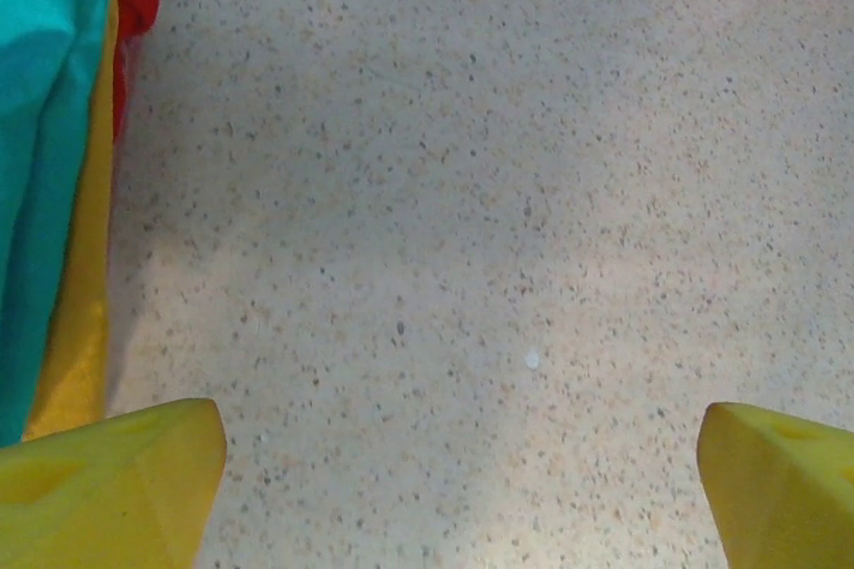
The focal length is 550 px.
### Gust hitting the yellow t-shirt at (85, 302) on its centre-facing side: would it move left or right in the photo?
left

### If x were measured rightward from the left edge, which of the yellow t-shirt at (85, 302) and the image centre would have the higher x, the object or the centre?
the centre

